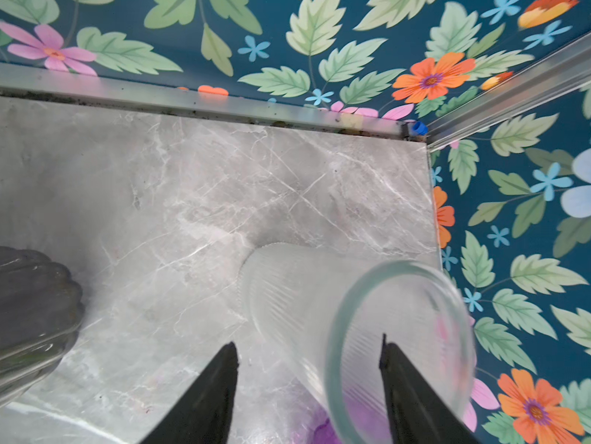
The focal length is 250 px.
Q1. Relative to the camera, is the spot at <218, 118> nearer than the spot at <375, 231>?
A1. yes

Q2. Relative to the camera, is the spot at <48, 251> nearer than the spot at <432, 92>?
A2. yes

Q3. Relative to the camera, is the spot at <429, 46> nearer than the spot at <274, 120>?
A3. yes

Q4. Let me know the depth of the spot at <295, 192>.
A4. The spot at <295, 192> has a depth from the camera of 29.4 cm.

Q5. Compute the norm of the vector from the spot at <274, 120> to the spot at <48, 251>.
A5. The distance from the spot at <274, 120> to the spot at <48, 251> is 24.3 cm.

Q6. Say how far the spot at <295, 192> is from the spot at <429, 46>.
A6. The spot at <295, 192> and the spot at <429, 46> are 19.2 cm apart.

